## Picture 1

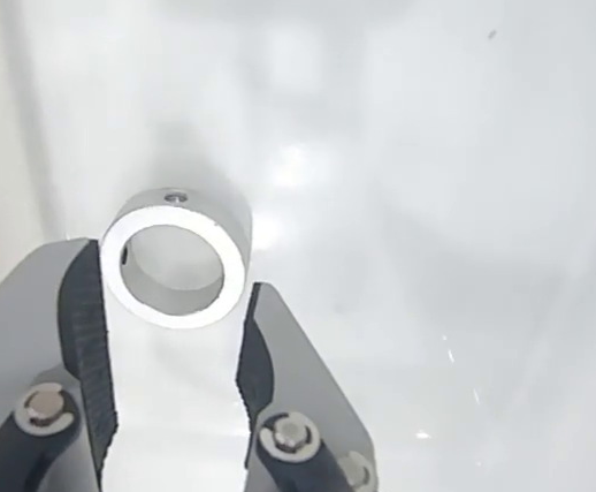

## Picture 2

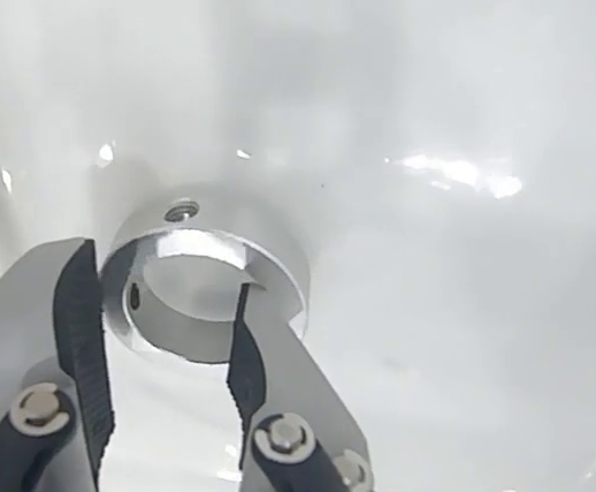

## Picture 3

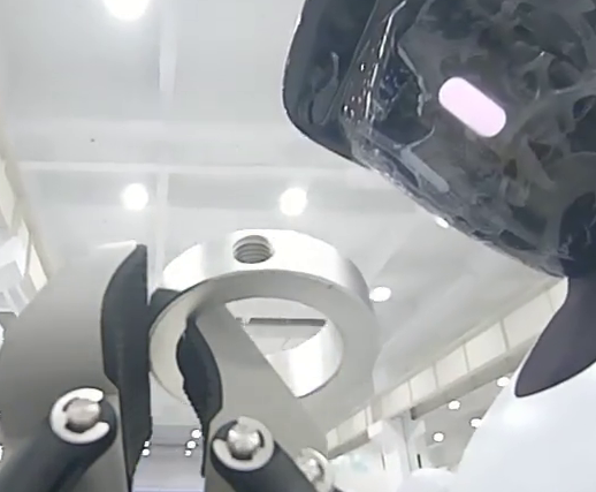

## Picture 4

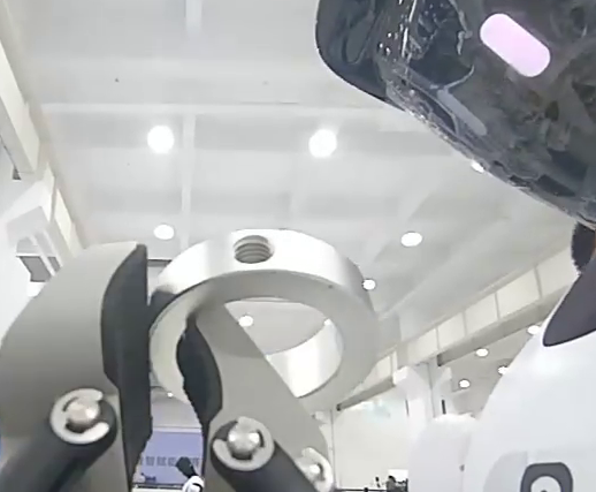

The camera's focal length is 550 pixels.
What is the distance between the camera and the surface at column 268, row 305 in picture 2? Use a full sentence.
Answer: Along the camera's viewing axis, the surface at column 268, row 305 in picture 2 is 12.3 centimeters out.
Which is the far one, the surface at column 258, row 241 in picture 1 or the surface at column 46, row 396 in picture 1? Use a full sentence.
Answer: Checking the surface at column 258, row 241 in picture 1 against the surface at column 46, row 396 in picture 1, the farther from the camera turns out to be the surface at column 258, row 241 in picture 1.
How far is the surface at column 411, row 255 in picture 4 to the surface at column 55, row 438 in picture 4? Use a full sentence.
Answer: As the crow flies, the surface at column 411, row 255 in picture 4 to the surface at column 55, row 438 in picture 4 is 848.8 centimeters.
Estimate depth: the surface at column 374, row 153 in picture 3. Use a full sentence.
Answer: Relative to the camera, the surface at column 374, row 153 in picture 3 sits at a depth of 36.0 centimeters.
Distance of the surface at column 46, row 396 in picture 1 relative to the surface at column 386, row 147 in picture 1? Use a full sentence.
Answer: The Euclidean distance from the surface at column 386, row 147 in picture 1 to the surface at column 46, row 396 in picture 1 measures 12.8 centimeters.
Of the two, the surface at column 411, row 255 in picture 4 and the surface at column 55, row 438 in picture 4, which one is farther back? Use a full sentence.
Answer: Between the surface at column 55, row 438 in picture 4 and the surface at column 411, row 255 in picture 4, the one that lies farther from the camera is the surface at column 411, row 255 in picture 4.
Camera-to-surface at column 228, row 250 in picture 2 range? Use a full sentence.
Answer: The surface at column 228, row 250 in picture 2 is at a depth of 12.4 centimeters.
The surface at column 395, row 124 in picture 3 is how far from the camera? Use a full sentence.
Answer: The photo places the surface at column 395, row 124 in picture 3 at a depth of 33.0 centimeters.
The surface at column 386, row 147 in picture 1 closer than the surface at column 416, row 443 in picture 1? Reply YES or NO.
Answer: YES.
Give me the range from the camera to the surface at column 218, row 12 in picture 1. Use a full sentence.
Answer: The camera sees the surface at column 218, row 12 in picture 1 at a depth of 15.7 centimeters.
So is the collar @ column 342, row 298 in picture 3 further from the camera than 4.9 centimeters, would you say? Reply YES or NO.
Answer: YES.
